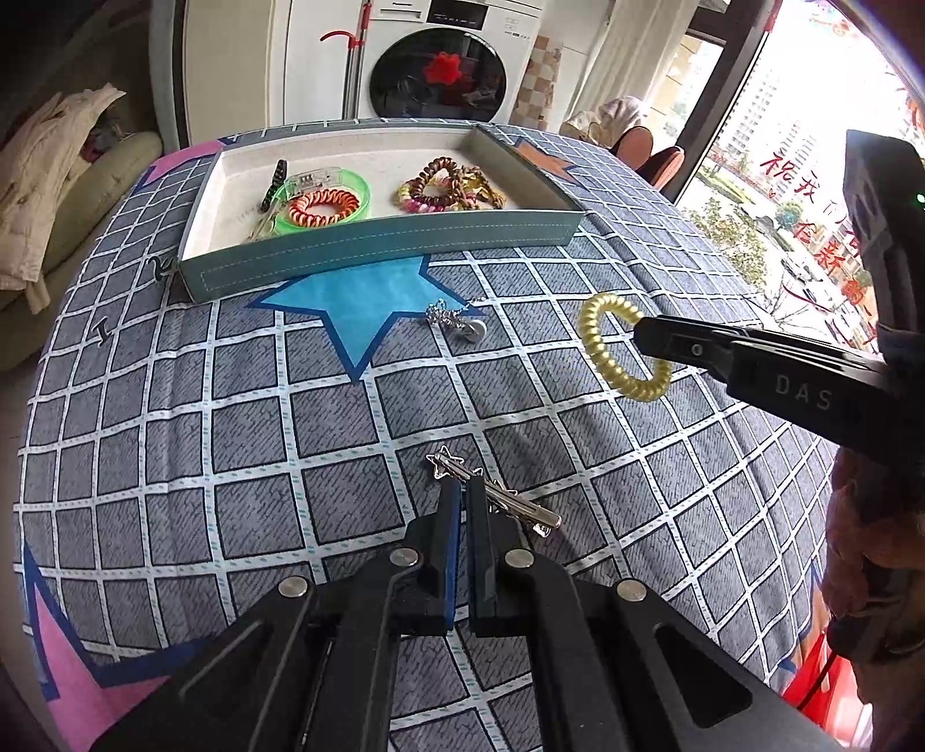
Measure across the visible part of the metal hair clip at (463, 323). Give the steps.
Physical span ≈ 3.6 cm
Endpoints: (428, 306), (485, 335)
Apparent span = √((485 - 428)² + (335 - 306)²) = 64 px
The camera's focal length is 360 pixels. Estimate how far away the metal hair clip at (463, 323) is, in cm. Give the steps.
Distance from the camera = focal length · physical span / apparent span = 360 · 3.6 / 64 = 20.2 cm
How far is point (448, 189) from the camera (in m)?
0.270
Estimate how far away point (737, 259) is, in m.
3.481
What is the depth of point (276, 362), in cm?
16.5
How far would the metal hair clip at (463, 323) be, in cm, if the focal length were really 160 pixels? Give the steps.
Distance from the camera = focal length · physical span / apparent span = 160 · 3.6 / 64 = 9.0 cm
